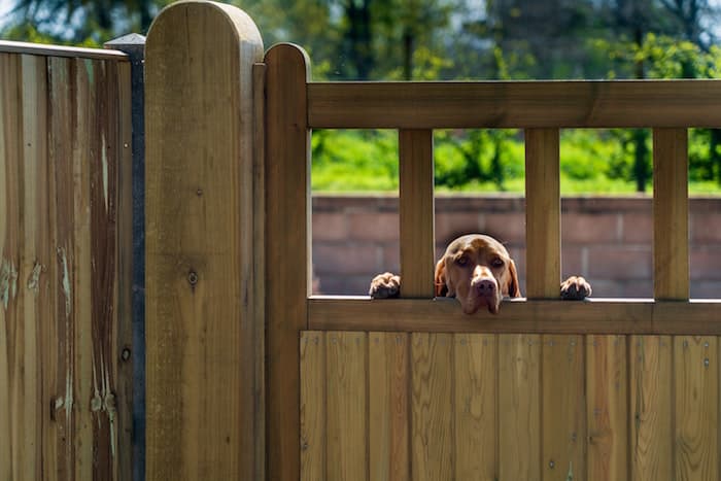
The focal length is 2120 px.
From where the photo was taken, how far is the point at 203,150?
21.3 ft

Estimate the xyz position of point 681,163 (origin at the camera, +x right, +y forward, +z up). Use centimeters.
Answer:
(96, 638, 23)

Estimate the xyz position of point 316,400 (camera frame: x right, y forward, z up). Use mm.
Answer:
(-136, 6586, -495)

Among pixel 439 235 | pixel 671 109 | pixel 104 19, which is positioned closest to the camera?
pixel 671 109

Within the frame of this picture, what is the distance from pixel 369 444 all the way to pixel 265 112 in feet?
3.54

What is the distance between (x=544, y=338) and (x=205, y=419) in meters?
1.07

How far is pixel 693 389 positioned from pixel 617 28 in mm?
13942

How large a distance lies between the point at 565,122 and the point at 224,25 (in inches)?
42.3

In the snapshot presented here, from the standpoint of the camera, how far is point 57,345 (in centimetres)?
655

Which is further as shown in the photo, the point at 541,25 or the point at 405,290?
the point at 541,25

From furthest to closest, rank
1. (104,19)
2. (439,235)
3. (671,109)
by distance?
(104,19) → (439,235) → (671,109)

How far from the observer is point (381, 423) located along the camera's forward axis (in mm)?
6555

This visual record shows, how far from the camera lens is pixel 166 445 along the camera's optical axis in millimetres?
6578

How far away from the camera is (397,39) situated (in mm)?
21609

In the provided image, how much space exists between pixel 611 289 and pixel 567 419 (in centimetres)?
927

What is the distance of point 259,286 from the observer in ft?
21.7

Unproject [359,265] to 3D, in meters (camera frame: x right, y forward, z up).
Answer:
(0.00, 16.17, -0.19)

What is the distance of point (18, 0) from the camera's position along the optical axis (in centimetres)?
1877

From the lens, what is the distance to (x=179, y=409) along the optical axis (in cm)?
657

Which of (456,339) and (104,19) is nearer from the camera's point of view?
(456,339)

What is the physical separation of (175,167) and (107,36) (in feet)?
44.8

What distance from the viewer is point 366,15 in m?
21.8

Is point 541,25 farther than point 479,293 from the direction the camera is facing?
Yes
